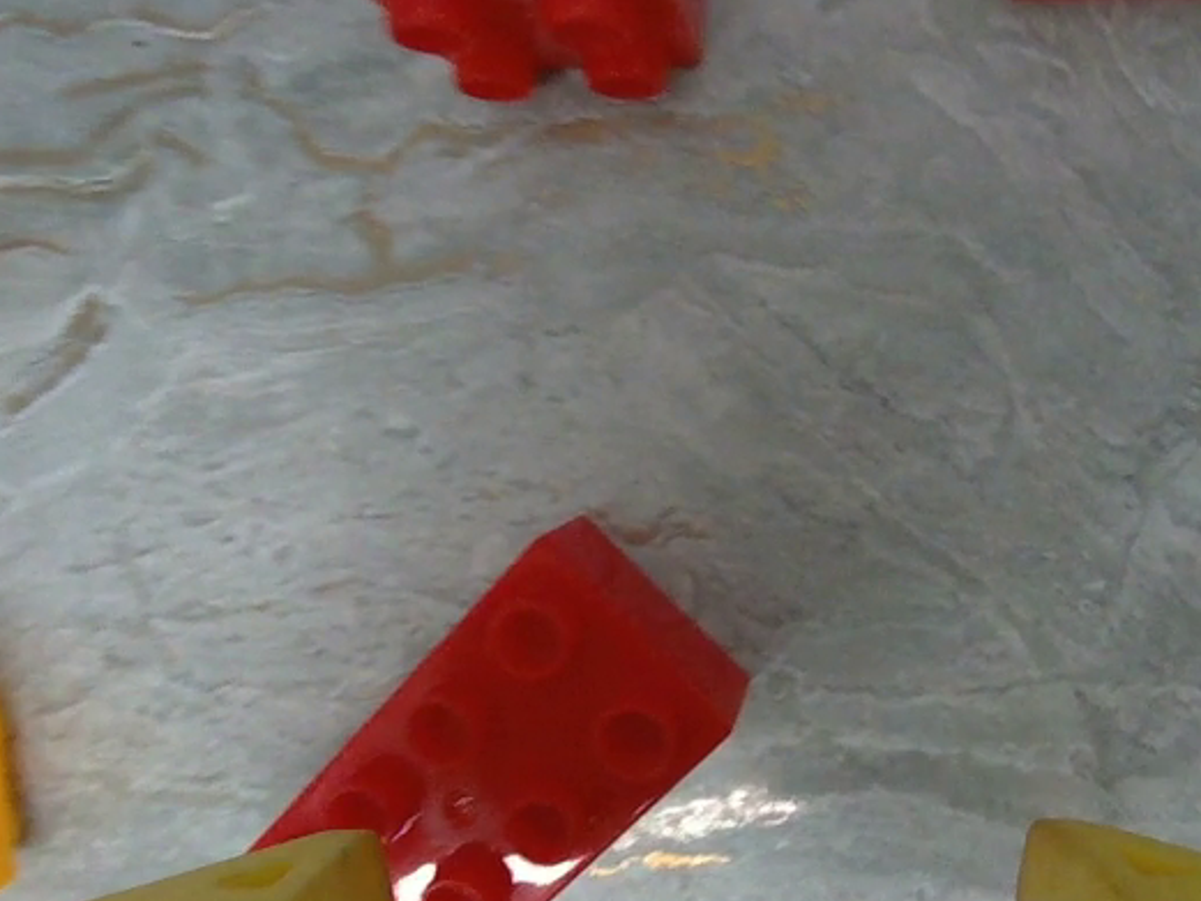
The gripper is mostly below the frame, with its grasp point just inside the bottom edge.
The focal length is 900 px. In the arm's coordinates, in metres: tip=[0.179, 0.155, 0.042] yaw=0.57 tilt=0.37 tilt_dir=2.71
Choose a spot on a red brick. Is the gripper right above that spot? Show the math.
Red brick: pixel (522, 773)
Spot straight below the gripper: (749, 764)
Offset right in the picture ≈ -0.024 m
Offset up in the picture ≈ 0.006 m
Picture right, in the arm's axes = (cos(yaw), sin(yaw)) = (cos(0.57), sin(0.57)) = (0.842, 0.540)
Picture up, in the arm's axes = (-sin(yaw), cos(yaw)) = (-0.540, 0.842)
Move = offset right * picture right + offset up * picture up = -0.024 * (0.842, 0.540) + 0.006 * (-0.540, 0.842) = (-0.023, -0.008) m
Goal = tip + move = (0.179, 0.155) + (-0.023, -0.008) = (0.156, 0.147) m
Length of the move = sqrt((-0.023)^2 + (-0.008)^2) = 0.024 m
Lined up (within 0.02 m)? 0.024 >= 0.02, so no
